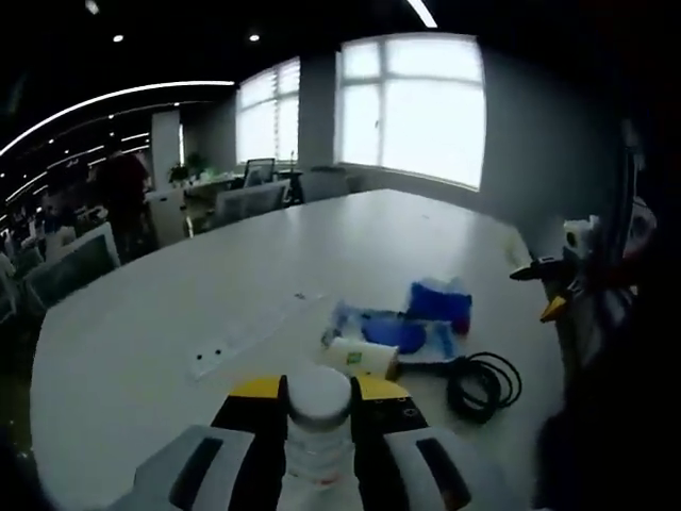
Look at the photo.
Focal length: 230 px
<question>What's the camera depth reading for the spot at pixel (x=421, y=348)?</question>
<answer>30.7 centimeters</answer>
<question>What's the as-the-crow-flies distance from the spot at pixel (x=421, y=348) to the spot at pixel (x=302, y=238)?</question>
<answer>50.9 centimeters</answer>
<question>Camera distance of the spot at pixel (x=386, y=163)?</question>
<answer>227.5 centimeters</answer>
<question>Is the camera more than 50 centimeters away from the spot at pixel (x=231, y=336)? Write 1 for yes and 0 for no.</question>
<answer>0</answer>
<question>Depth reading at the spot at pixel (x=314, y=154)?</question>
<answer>272.0 centimeters</answer>
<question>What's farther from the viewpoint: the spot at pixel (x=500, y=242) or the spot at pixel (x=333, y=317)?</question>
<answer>the spot at pixel (x=500, y=242)</answer>
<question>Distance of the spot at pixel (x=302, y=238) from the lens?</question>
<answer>70.8 centimeters</answer>
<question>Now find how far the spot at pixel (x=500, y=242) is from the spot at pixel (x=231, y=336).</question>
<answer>98.5 centimeters</answer>
